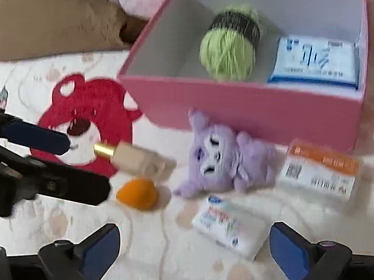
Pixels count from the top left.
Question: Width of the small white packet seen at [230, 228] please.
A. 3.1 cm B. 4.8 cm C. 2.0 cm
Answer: B

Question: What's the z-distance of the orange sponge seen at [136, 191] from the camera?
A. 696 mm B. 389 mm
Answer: B

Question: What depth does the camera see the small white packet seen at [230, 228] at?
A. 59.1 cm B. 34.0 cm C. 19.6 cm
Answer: B

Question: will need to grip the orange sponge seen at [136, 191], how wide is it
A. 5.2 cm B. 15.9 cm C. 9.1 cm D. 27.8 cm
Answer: A

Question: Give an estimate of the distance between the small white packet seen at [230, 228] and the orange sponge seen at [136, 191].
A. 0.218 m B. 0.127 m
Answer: B

